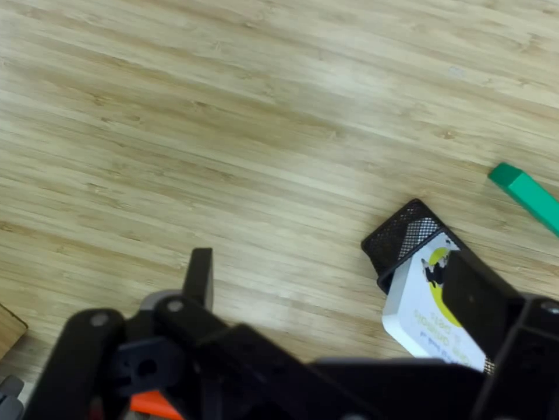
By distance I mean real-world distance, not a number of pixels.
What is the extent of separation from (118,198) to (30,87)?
0.10m

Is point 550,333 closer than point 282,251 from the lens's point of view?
Yes

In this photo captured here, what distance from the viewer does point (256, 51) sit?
0.30 meters

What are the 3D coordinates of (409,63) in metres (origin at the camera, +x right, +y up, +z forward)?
(0.091, 0.103, 0.310)

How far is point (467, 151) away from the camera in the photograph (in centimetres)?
33.2

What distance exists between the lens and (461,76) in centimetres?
31.4

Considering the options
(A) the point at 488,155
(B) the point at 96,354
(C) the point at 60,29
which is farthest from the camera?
(A) the point at 488,155

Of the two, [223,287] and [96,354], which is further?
[223,287]

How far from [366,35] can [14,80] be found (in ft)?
0.84

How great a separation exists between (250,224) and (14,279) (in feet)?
0.70

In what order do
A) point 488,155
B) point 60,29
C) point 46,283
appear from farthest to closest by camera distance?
point 46,283
point 488,155
point 60,29

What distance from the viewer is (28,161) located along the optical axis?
325 mm

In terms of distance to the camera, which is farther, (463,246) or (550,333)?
(463,246)

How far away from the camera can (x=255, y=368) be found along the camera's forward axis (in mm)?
84

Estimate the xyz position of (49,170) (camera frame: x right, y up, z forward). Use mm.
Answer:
(-182, 31, 328)

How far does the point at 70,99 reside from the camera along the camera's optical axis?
1.018 feet

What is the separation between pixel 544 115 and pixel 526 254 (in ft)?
0.37

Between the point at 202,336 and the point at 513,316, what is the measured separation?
0.291 ft

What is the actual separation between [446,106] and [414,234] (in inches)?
3.80

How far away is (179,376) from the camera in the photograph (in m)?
0.12

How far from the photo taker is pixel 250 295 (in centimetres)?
36.7

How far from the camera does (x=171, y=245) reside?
0.35 meters

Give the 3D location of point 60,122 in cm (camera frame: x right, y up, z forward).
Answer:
(-16.7, 6.7, 31.6)
